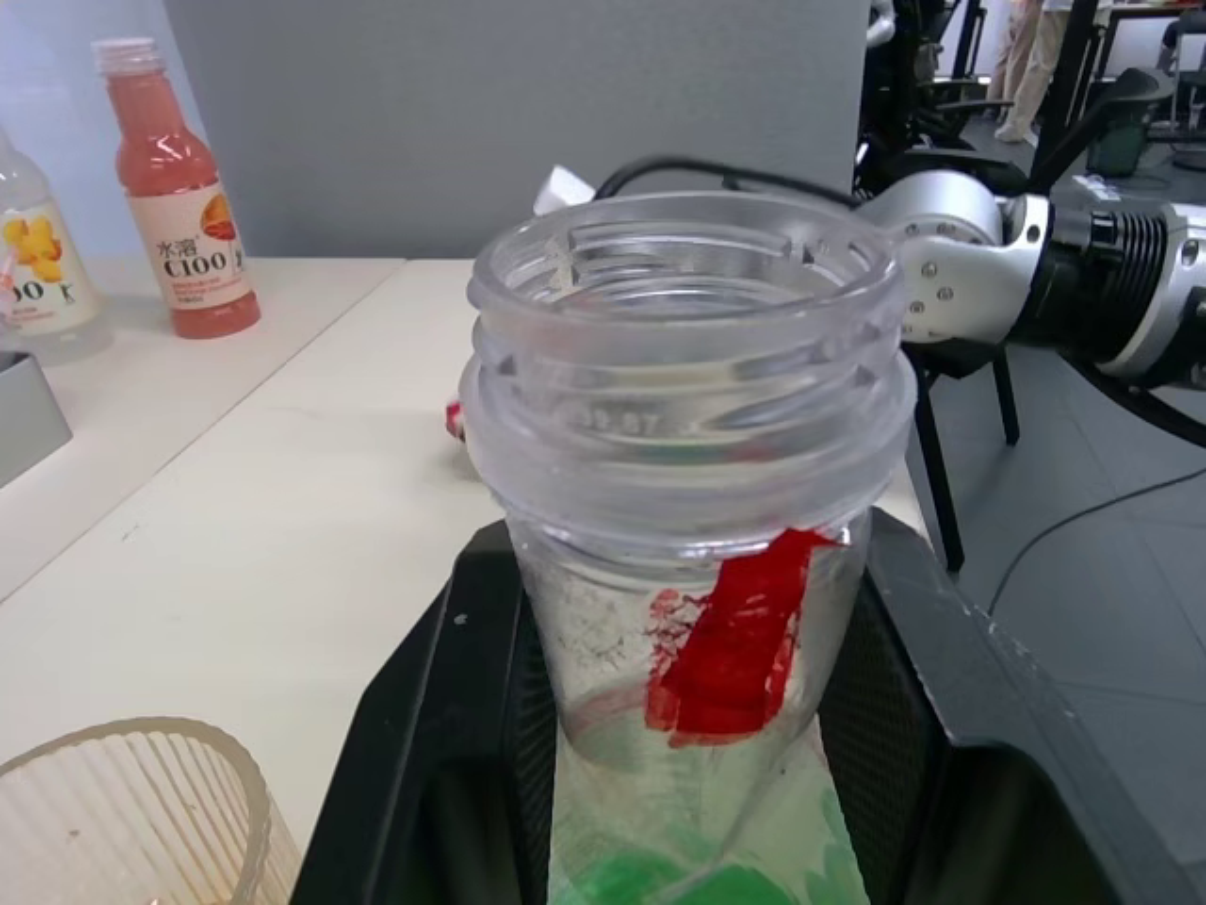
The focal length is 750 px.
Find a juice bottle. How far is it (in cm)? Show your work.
Pixel: (164, 164)
Opposite edges: (129, 200), (215, 168)
Span in the image = √((215 − 129)² + (200 − 168)²) = 92 px
True span ≈ 6.1 cm
Distance from the camera = focal length × true span ÷ span in the image = 750 × 6.1 ÷ 92 = 49.7 cm
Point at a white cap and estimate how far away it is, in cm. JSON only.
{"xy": [119, 55], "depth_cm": 48.3}
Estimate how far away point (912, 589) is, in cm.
6.6
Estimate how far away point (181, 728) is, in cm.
15.1
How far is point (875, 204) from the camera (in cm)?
28.8
